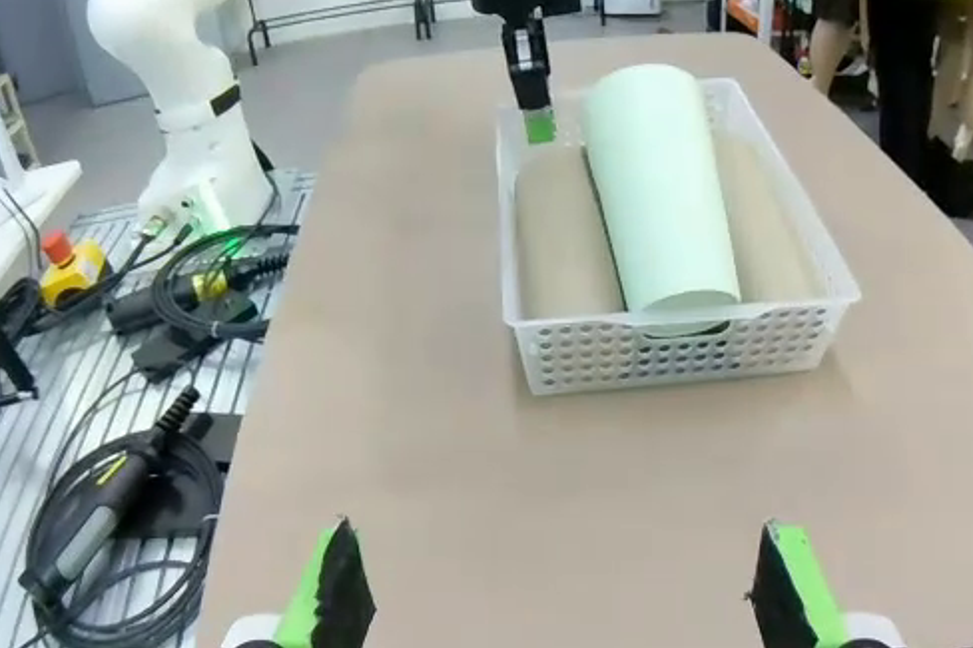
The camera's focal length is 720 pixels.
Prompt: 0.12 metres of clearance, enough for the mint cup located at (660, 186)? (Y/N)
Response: Y

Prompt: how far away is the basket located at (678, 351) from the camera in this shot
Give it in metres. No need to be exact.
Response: 0.43 metres

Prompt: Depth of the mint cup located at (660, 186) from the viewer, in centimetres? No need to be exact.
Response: 42 centimetres

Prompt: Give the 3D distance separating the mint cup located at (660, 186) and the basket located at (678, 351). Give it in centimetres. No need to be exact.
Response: 10 centimetres

